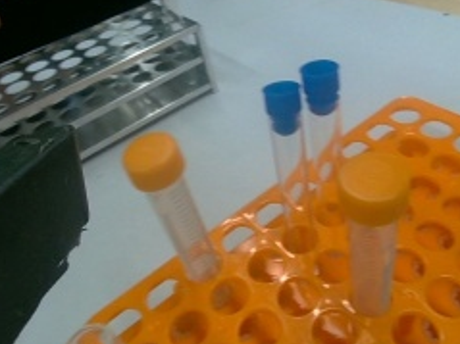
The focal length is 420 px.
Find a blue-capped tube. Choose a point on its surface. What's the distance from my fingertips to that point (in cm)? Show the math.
Where the fingertips would meet: at (292, 174), depth ≈ 11.2 cm
Blue-capped tube: at (281, 93), depth ≈ 17.2 cm
Forward = object depth − fingertip depth = 17.2 − 11.2 = 6.0 cm
Right of the fingertips ≈ 0.1 cm
Down from the fingertips ≈ -2.9 cm
Total distance = √(forward² + right² + down²) = √(6.0² + 0.1² + (-2.9)²) = 6.7 cm
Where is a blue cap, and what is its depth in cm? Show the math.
Position in the image: (320, 70)
Edge pixels: (319, 60), (319, 114)
Span in the image = 114 − 60 = 54 px
Physical span ≈ 2.2 cm
Distance from the camera = focal length × physical span ÷ span in the image = 420 × 2.2 ÷ 54 = 17.1 cm
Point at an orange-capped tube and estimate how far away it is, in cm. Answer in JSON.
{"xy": [153, 162], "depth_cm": 14.5}
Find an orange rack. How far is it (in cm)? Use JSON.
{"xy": [266, 319], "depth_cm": 18.2}
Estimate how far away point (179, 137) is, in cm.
37.2
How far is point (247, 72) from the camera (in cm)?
43.7
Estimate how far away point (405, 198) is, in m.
0.12
